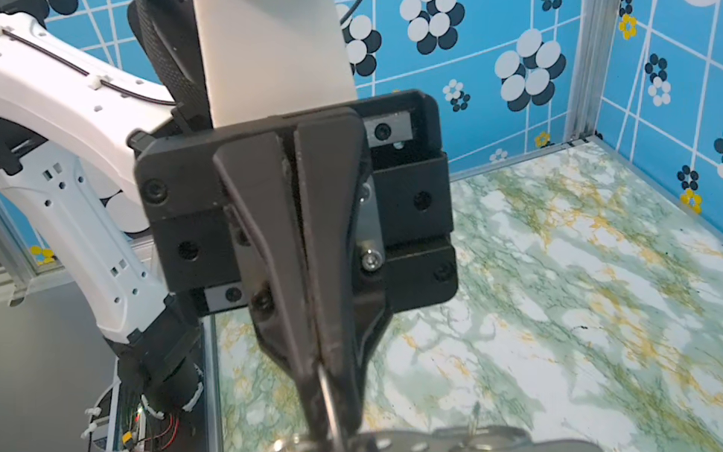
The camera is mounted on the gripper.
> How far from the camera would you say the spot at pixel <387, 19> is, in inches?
30.0 in from the camera.
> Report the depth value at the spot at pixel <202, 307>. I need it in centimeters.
Somewhere near 18.6 cm.
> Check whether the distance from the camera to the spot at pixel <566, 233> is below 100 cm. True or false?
True
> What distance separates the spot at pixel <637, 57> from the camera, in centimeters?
Approximately 82.4 cm.
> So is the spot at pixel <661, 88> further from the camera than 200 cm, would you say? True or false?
False
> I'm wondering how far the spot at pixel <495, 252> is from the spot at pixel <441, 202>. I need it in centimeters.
Looks like 59.2 cm.
